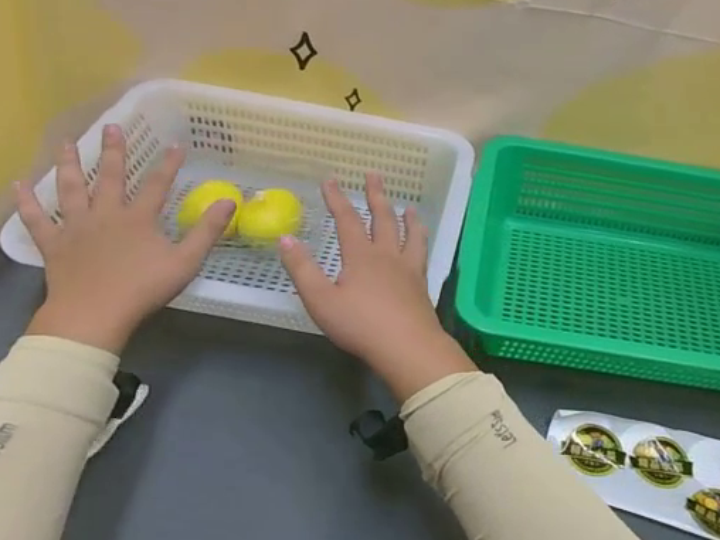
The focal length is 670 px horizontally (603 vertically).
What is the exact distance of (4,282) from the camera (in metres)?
0.698

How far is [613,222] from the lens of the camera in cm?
72.3

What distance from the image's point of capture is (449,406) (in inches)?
16.08

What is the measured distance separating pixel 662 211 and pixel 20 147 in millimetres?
632

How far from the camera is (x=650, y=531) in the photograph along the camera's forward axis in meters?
0.519

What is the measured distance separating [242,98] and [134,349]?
289mm

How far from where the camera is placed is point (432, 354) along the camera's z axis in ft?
1.454

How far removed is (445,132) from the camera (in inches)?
26.71

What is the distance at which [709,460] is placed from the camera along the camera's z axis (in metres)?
0.550

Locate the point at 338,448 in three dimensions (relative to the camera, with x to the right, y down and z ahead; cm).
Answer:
(-1.5, 15.1, 52.9)

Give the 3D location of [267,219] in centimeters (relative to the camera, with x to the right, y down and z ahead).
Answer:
(-8.8, -5.5, 68.0)

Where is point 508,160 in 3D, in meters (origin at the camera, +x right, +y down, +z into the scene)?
(0.149, -0.123, 0.658)

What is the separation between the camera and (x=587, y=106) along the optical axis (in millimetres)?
641

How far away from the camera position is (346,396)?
55.5 cm
